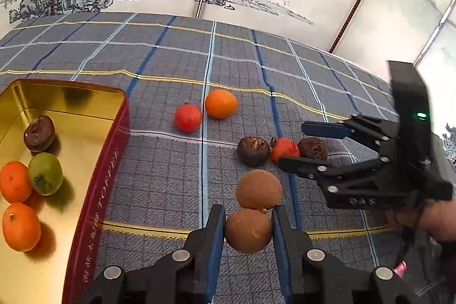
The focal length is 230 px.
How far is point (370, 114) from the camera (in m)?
0.461
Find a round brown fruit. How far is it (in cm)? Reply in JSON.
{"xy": [248, 230], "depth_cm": 10.1}
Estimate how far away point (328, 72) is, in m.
0.529
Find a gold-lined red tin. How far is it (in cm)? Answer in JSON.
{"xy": [101, 183], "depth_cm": 15.2}
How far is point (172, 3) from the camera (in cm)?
55.9
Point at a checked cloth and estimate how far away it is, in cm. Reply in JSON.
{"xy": [161, 168], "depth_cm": 21.8}
